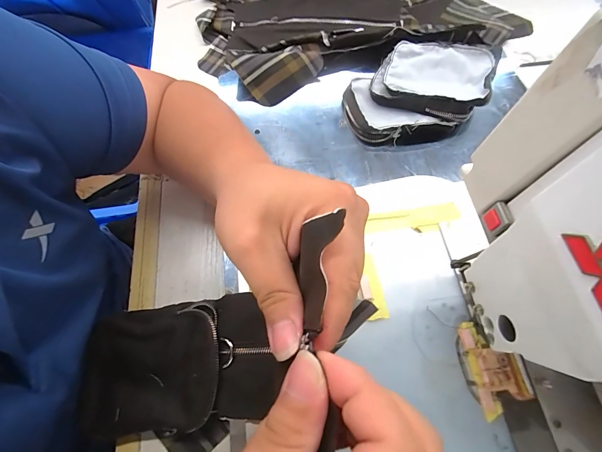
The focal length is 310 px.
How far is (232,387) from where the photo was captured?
0.972 ft

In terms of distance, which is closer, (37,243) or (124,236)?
(37,243)

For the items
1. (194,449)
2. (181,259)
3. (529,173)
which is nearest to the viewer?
(529,173)

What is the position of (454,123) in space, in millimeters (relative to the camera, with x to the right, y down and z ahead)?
(201, -135, 401)

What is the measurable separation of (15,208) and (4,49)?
0.378ft

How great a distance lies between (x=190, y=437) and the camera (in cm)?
29.8

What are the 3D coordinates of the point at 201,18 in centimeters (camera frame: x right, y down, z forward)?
(-17.0, -35.4, 52.5)

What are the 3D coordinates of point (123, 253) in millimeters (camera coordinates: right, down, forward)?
(-259, 40, 447)

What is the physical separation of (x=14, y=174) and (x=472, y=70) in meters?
0.511

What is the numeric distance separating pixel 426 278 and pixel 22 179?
1.232ft

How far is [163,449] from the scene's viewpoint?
0.975 feet

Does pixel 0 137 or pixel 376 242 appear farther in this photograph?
pixel 376 242

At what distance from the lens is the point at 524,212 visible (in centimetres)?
18.4

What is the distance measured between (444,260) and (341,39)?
35.9cm

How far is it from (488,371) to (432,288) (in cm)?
9.0

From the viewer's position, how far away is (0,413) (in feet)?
0.710

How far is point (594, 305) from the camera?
14.1 cm

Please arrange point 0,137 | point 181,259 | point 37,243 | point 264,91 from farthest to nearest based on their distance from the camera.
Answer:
point 264,91 > point 181,259 > point 37,243 > point 0,137

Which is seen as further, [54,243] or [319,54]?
[319,54]

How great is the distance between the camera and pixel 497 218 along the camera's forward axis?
0.696ft

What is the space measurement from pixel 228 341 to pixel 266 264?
0.627 feet

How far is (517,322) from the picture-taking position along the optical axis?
0.205m

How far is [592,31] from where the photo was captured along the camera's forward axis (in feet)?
0.449
